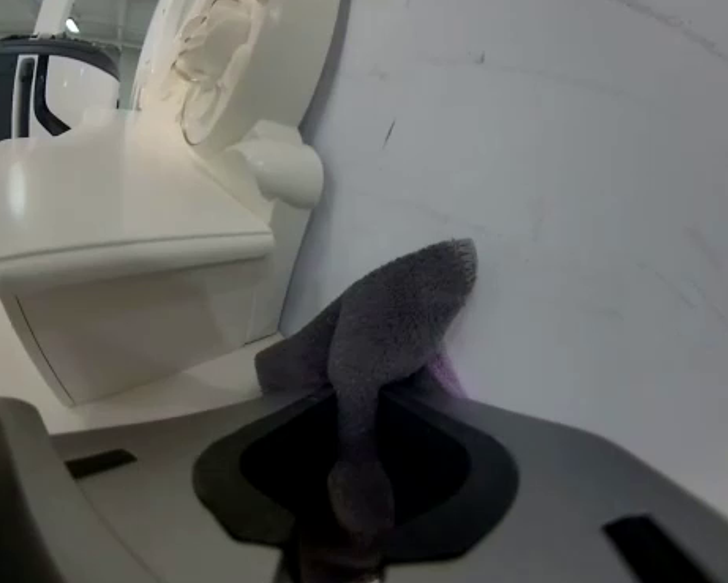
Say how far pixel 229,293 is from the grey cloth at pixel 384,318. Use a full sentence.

A straight line from pixel 229,293 to the grey cloth at pixel 384,318 would be 7.9 cm long.

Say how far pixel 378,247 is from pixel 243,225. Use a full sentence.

A straight line from pixel 378,247 to pixel 243,225 would be 6.3 cm long.

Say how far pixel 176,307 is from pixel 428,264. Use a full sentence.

A straight line from pixel 176,307 to pixel 428,264 would be 11.3 cm long.

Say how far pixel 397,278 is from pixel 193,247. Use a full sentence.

A straight line from pixel 397,278 to pixel 193,247 would be 8.5 cm long.

